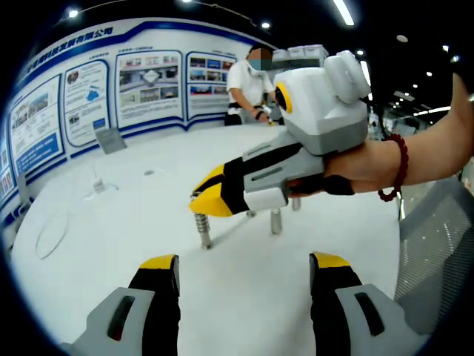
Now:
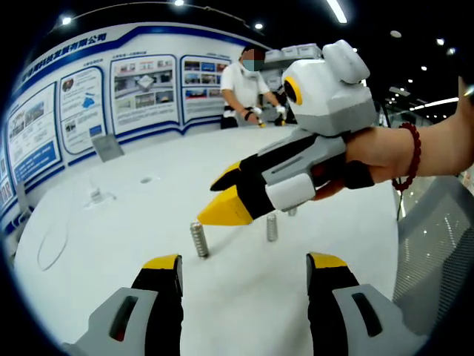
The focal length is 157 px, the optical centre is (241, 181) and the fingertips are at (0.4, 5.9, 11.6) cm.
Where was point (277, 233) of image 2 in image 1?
[281, 226]
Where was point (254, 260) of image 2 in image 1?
[256, 253]
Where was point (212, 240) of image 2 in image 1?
[214, 232]
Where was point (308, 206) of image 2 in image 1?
[311, 201]
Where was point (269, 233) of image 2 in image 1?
[274, 226]
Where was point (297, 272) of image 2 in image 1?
[299, 266]
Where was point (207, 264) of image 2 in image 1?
[209, 255]
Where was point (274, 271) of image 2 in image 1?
[276, 264]
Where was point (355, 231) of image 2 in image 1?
[357, 229]
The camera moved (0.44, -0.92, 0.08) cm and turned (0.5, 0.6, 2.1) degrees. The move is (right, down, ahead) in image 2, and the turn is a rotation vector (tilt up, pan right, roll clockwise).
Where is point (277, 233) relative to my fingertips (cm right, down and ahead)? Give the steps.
In image 1: (281, 226)
Lens distortion: small
Corrected for the turn = (281, 226) rotated by (-0.5, -0.6, -2.1) degrees = (281, 226)
Parallax in y = 226 - 233 = -7 px, too small to triangulate
Depth by eye ~ 22.8 cm
Right of the camera ~ 5.6 cm
Down from the camera ~ 7.9 cm
Offset = (right, down, depth) - fingertips = (5.6, 7.9, 22.8) - (0.4, 5.9, 11.6) = (5.2, 2.0, 11.2) cm
Would closing now pinch that exact spot? no
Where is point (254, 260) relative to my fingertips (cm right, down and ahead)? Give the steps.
In image 1: (256, 253)
Lens distortion: small
Corrected for the turn = (256, 253) rotated by (-0.5, -0.6, -2.1) degrees = (257, 254)
Parallax in y = 254 - 260 = -6 px, too small to triangulate
Depth by eye ~ 18.7 cm
Right of the camera ~ 1.7 cm
Down from the camera ~ 10.3 cm
Offset = (right, down, depth) - fingertips = (1.7, 10.3, 18.7) - (0.4, 5.9, 11.6) = (1.3, 4.4, 7.1) cm
Would closing now pinch that exact spot? no
